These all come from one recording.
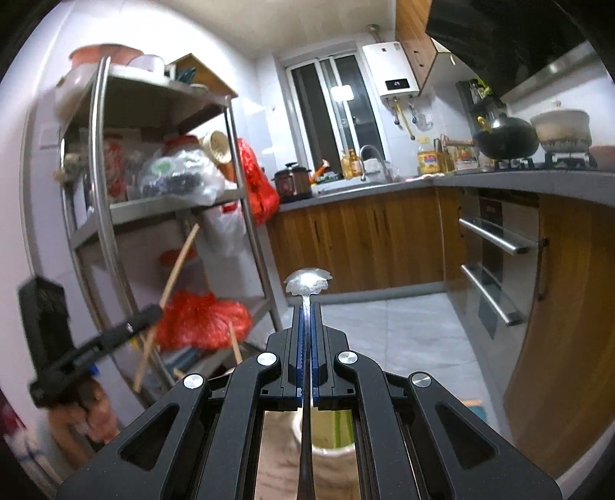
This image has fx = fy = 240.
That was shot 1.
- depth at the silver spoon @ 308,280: 13.1 cm
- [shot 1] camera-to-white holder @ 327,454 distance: 14.7 cm
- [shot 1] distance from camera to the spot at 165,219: 85.9 cm
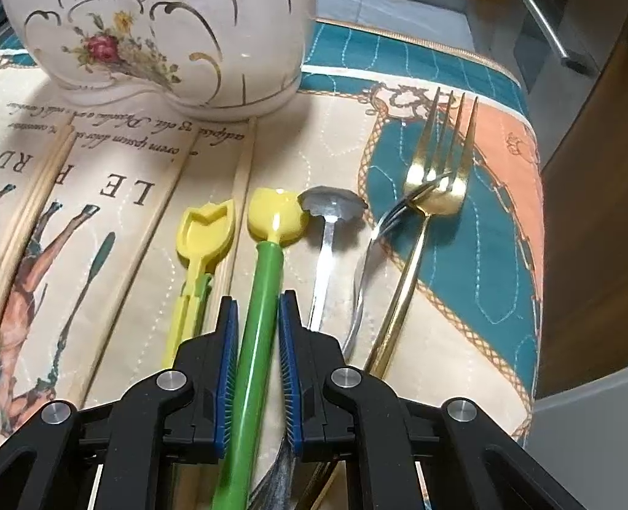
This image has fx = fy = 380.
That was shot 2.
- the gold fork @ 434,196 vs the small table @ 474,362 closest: the small table
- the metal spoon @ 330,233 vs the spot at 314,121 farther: the spot at 314,121
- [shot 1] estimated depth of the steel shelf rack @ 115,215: 35.2 cm
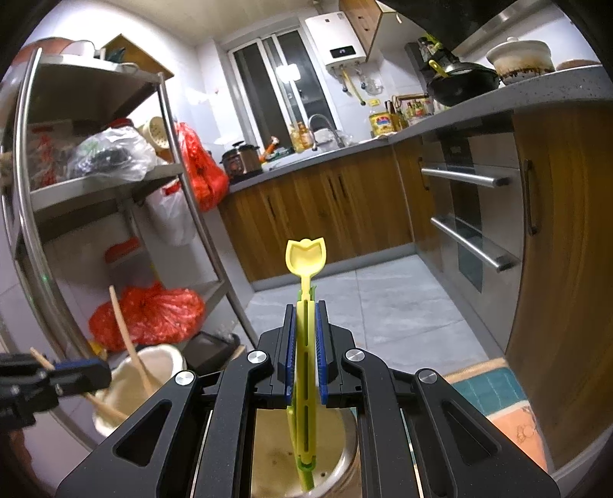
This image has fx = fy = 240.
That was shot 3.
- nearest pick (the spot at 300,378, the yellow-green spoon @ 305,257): the spot at 300,378
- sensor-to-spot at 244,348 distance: 78.1 cm
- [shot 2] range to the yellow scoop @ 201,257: 13.4 cm
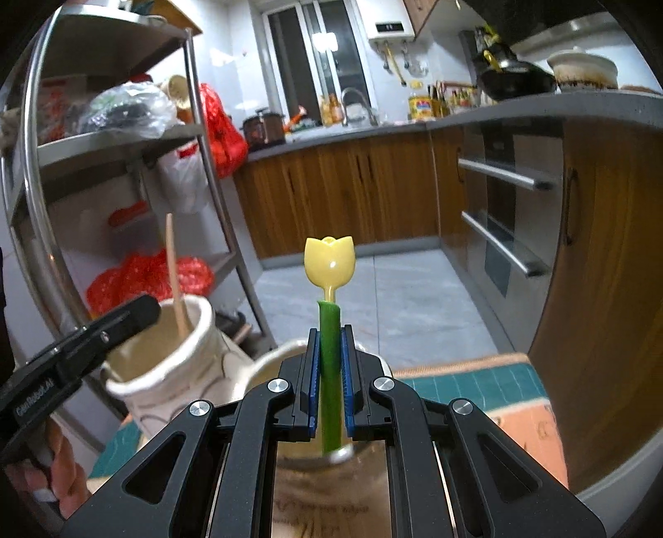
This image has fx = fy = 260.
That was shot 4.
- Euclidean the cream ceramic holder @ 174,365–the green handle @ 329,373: 6.9 cm
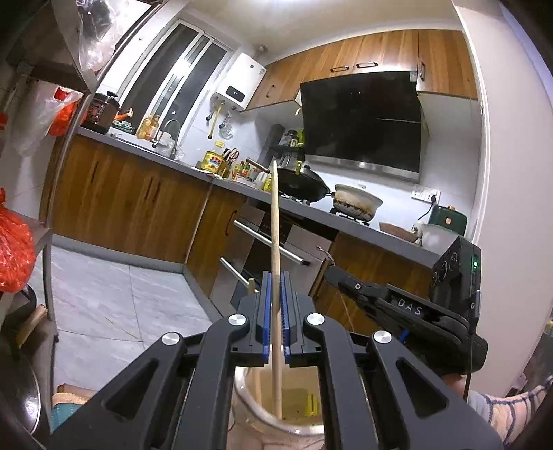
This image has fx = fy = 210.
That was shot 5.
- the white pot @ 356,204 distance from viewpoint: 89.6 cm
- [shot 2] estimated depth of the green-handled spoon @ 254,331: 12.3 cm
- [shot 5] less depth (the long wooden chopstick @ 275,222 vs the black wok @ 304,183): the long wooden chopstick
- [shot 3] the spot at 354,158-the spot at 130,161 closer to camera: the spot at 130,161
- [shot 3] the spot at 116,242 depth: 68.4 cm
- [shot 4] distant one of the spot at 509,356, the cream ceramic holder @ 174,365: the spot at 509,356
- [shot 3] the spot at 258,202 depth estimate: 147.9 cm
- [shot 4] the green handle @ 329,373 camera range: 10.7 cm
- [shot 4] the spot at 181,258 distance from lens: 59.1 cm
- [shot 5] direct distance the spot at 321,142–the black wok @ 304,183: 47.7 cm
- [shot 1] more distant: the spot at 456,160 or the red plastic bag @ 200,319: the spot at 456,160
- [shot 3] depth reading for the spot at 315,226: 149.5 cm
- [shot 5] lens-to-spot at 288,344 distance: 7.2 cm
